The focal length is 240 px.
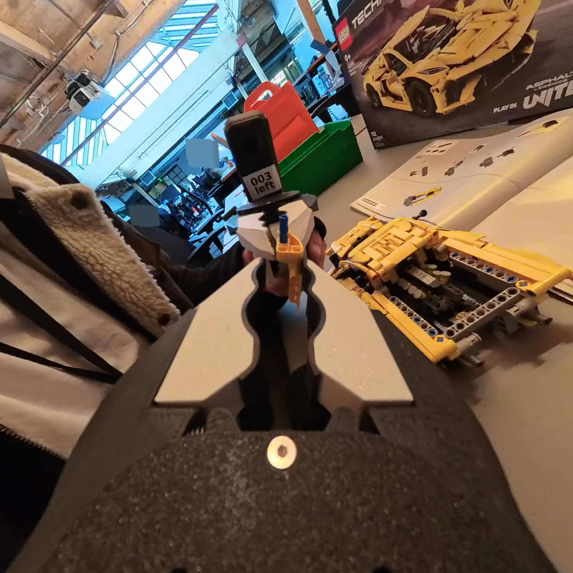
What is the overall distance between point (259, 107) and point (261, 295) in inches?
39.60

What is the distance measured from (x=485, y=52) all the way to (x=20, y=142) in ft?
19.480

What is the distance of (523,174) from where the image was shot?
25.2 cm

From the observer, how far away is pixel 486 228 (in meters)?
0.247

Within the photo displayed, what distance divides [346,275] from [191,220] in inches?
207.02

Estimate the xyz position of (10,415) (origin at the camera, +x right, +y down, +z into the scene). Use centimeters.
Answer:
(-18.9, 8.9, 16.5)

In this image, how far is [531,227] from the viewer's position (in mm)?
220

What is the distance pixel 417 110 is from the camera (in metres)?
0.459

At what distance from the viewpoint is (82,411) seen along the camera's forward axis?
0.689ft

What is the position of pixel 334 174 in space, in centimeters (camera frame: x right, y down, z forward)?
(12.6, -29.5, 63.4)

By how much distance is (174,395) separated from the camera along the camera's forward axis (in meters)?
0.064

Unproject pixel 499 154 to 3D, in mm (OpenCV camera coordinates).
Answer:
(255, -158, 288)

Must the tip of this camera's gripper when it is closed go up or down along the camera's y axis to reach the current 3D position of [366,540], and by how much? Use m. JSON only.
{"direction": "down", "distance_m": 0.056}

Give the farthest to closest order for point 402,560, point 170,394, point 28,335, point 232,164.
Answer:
point 232,164 → point 28,335 → point 170,394 → point 402,560

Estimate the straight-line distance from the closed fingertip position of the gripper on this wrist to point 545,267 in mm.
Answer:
170

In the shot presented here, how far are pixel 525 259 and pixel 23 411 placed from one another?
1.216 ft

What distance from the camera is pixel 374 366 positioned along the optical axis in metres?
0.072

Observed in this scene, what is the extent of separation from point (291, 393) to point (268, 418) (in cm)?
3.4

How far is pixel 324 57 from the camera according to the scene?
327.6 cm

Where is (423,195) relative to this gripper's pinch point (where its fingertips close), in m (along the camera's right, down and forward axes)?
(0.205, -0.121, 0.207)

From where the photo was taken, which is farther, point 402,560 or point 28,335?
point 28,335

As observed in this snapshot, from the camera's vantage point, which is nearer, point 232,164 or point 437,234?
point 437,234

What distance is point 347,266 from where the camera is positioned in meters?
0.293

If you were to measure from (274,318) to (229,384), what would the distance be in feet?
0.989

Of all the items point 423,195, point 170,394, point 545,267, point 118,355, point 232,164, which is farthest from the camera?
point 232,164

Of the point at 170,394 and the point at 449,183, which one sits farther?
the point at 449,183

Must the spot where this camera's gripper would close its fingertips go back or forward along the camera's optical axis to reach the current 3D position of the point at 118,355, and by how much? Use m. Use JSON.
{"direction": "forward", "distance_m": 0.107}
